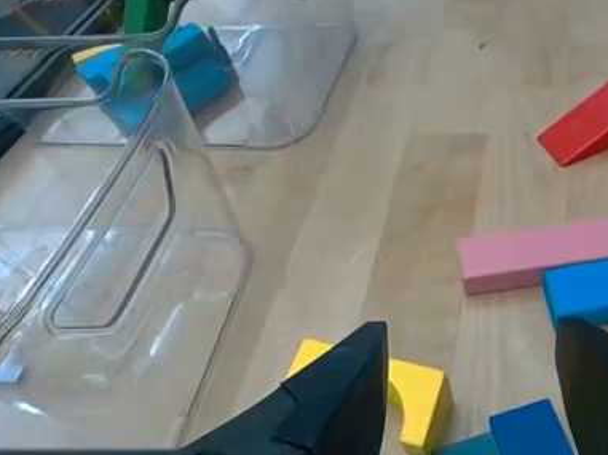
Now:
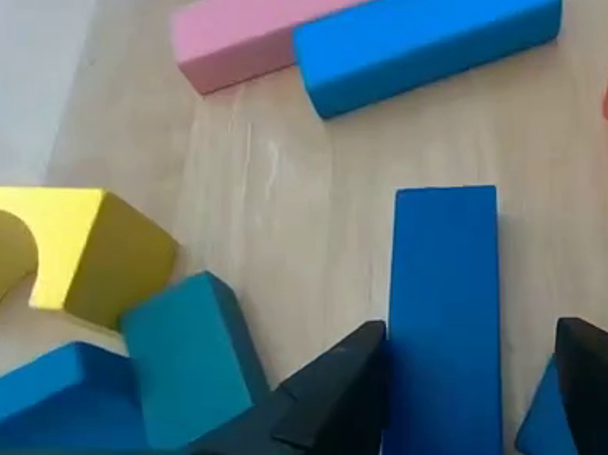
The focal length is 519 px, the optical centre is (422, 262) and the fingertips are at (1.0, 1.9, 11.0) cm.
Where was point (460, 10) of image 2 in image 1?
out of view
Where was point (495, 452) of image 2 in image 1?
out of view
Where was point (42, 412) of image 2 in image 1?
out of view
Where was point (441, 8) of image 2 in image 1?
out of view
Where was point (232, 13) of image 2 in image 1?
[501, 250]
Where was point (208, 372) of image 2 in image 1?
out of view
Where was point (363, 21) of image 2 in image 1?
[594, 275]
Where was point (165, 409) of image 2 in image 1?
out of view
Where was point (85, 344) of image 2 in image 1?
out of view
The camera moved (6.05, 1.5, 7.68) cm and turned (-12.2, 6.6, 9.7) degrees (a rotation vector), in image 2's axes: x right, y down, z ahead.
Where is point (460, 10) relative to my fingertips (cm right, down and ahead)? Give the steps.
In image 1: out of view, so can't triangulate
Depth by eye ≈ 14.1 cm
Right of the camera = (x - centre x) * depth / focal length = (460 - 422) * 14.1 / 519 = 1.0 cm
Down from the camera = (y - centre y) * depth / focal length = (10 - 262) * 14.1 / 519 = -6.8 cm
Offset = (right, down, depth) - fingertips = (1.0, -6.8, 14.1) - (1.0, 1.9, 11.0) = (0.0, -8.7, 3.1) cm
Between the fingers? no
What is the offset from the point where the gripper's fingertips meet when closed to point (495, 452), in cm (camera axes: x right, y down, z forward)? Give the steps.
In image 1: out of view, so can't triangulate
Depth by eye ≈ 9.9 cm
Right of the camera = (x - centre x) * depth / focal length = (495 - 422) * 9.9 / 519 = 1.4 cm
Down from the camera = (y - centre y) * depth / focal length = (452 - 262) * 9.9 / 519 = 3.6 cm
Offset = (right, down, depth) - fingertips = (1.4, 3.6, 9.9) - (1.0, 1.9, 11.0) = (0.4, 1.7, -1.1) cm
Between the fingers? maybe
